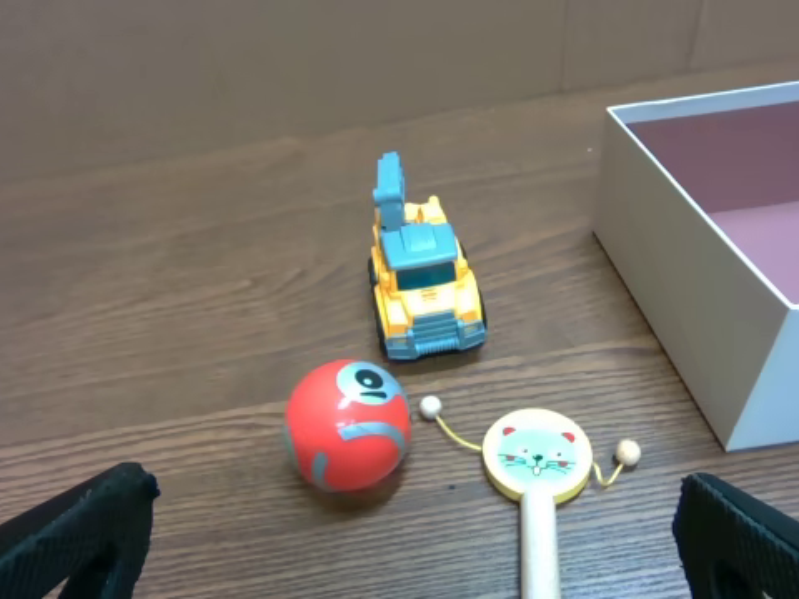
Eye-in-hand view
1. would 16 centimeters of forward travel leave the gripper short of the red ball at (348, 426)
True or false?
False.
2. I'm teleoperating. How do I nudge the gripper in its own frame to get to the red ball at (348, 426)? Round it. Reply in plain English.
It's 3 centimeters left, 7 centimeters down and 11 centimeters forward in the gripper's frame.
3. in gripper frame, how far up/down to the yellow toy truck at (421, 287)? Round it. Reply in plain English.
You'd move 5 centimeters down.
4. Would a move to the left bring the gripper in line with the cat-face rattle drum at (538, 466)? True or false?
False.
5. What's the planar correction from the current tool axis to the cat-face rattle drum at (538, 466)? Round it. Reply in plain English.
Move 6 centimeters right and 10 centimeters down.
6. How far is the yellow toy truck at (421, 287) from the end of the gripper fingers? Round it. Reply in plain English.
Approximately 20 centimeters.
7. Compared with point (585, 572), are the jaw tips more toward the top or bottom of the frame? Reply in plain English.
The jaw tips are closer to the top edge than point (585, 572).
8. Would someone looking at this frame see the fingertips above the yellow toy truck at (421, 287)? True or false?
False.
